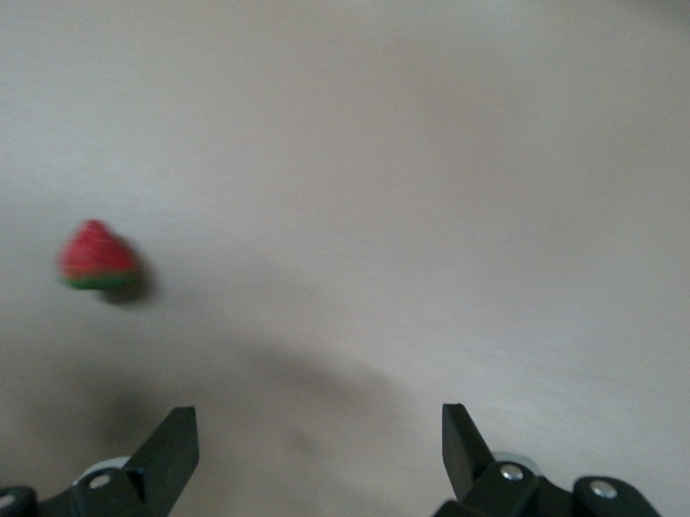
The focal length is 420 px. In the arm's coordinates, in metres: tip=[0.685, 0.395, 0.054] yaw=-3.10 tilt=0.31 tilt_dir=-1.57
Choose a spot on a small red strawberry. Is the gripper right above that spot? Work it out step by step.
Small red strawberry: pixel (94, 261)
Spot straight below the gripper: (324, 394)
Error right in the image ≈ -0.115 m
Error up in the image ≈ 0.068 m
Image right, in the arm's axes = (cos(yaw), sin(yaw)) = (cos(-3.10), sin(-3.10)) = (-0.999, -0.042)
Image up, in the arm's axes = (-sin(yaw), cos(yaw)) = (0.042, -0.999)
Move = error right × image right + error up × image up = -0.115 × (-0.999, -0.042) + 0.068 × (0.042, -0.999) = (0.118, -0.063) m
New position = tip + move = (0.685, 0.395) + (0.118, -0.063) = (0.803, 0.332) m
Length of the move = √(0.118² + (-0.063)²) = 0.134 m
Lined up (within 0.02 m)? 0.134 ≥ 0.02, so no
